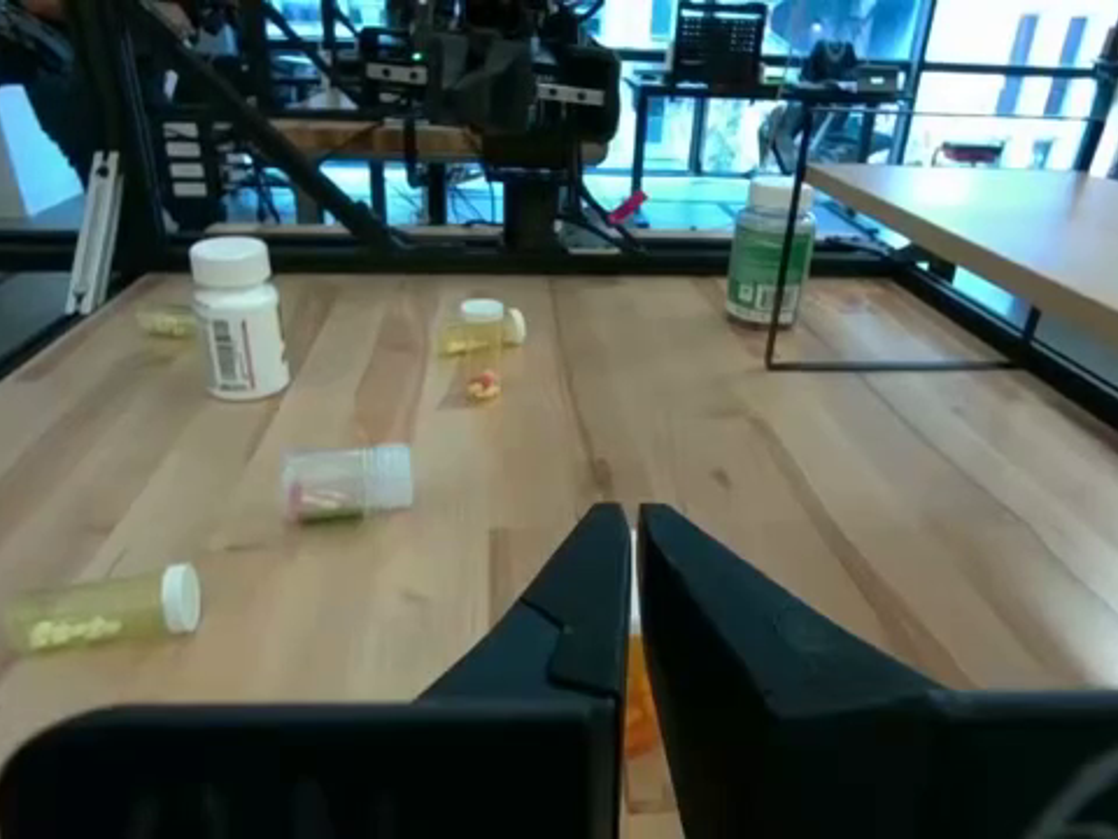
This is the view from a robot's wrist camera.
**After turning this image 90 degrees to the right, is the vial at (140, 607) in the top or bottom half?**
top

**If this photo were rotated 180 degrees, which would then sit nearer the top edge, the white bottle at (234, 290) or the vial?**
the vial

